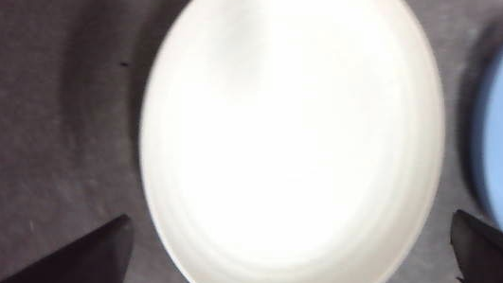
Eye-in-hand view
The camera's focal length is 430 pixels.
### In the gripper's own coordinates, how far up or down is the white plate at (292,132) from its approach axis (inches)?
down: 1.0 in

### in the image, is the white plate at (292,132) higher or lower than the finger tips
higher

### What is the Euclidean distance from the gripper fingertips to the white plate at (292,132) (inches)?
roughly 5.4 in

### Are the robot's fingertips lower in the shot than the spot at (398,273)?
no

